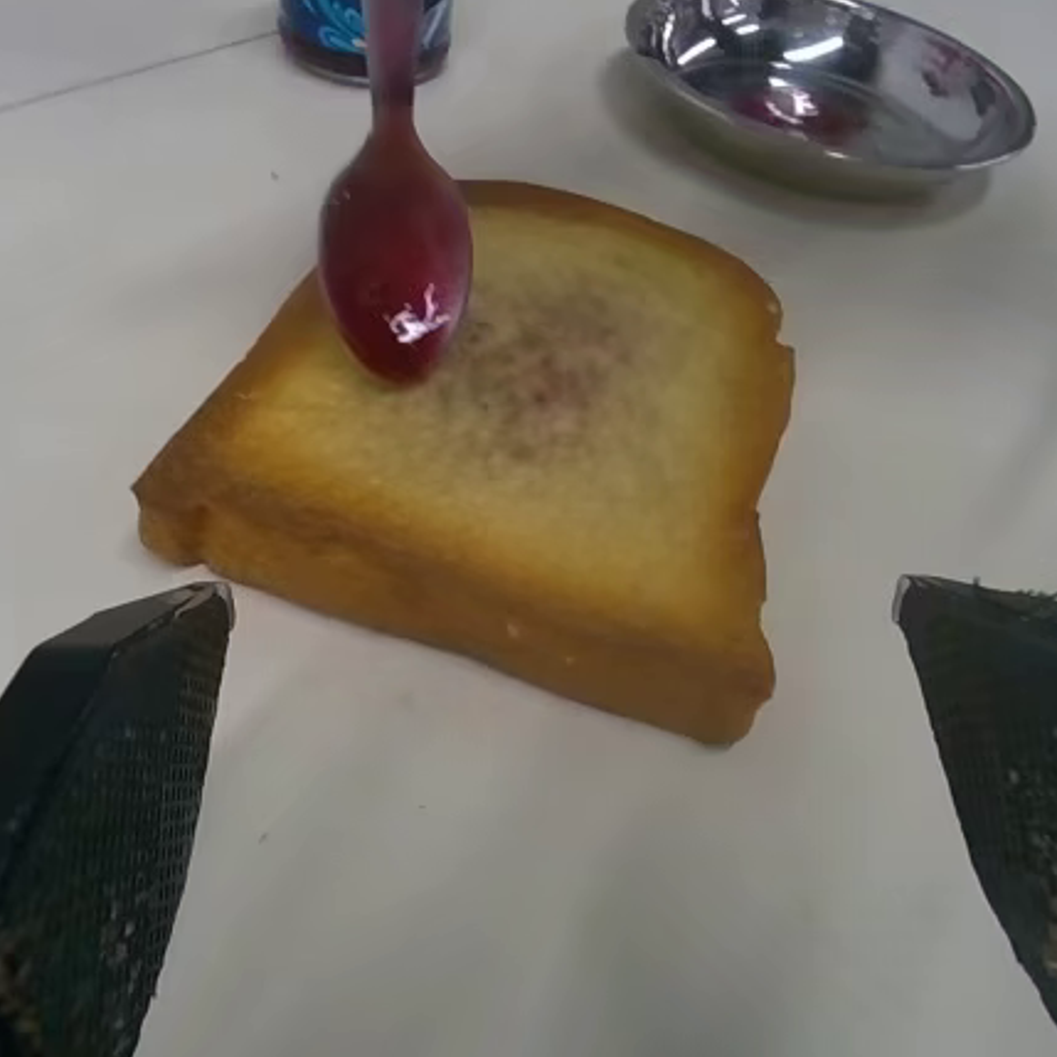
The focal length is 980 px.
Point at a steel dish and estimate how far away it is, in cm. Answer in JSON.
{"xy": [831, 89], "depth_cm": 36.3}
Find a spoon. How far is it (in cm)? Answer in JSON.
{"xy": [395, 252], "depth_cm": 17.2}
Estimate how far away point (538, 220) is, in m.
0.242
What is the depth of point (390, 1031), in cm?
13.4
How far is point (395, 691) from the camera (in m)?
0.172
